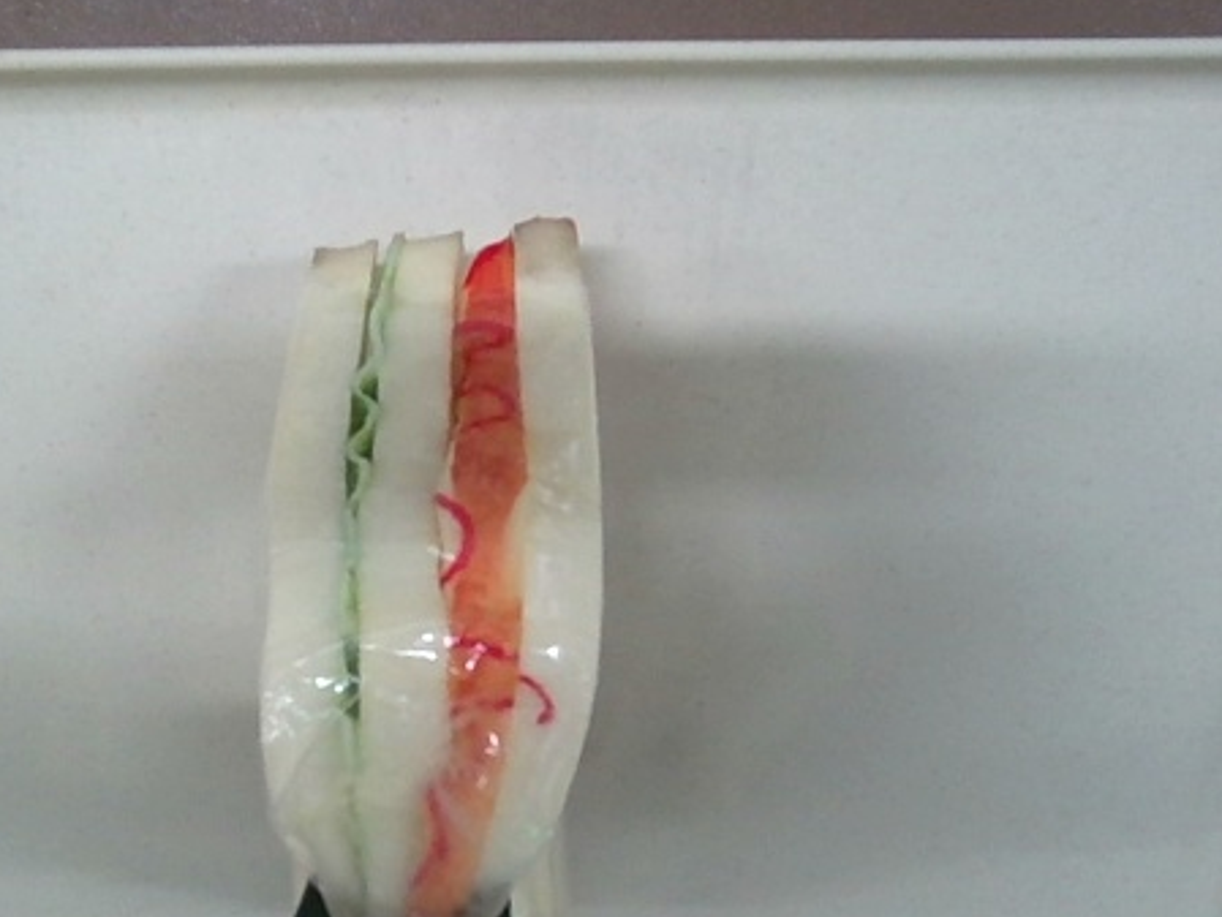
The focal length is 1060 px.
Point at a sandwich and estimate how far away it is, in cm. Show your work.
Position in the image: (428, 665)
Edge pixels: (259, 699), (594, 699)
Span in pixels = 594 - 259 = 335 px
Actual span: about 4.3 cm
Depth = focal length * actual span / span in pixels = 1060 * 4.3 / 335 = 13.6 cm
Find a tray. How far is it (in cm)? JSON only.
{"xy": [981, 553], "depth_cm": 23.3}
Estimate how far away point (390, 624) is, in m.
0.138
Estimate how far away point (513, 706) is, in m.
0.134
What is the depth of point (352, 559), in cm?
14.3
